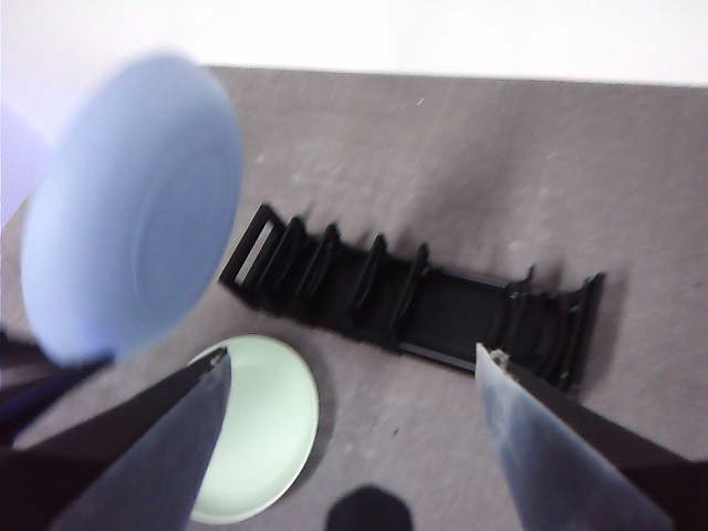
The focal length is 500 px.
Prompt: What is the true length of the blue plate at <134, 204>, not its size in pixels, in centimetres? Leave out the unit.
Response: 19.8

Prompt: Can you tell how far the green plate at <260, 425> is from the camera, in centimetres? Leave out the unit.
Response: 56.7

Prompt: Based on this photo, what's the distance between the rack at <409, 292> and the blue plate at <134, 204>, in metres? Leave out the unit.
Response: 0.352

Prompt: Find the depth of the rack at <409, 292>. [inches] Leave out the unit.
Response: 22.4

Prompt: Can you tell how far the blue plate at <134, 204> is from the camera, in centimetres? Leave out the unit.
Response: 27.4

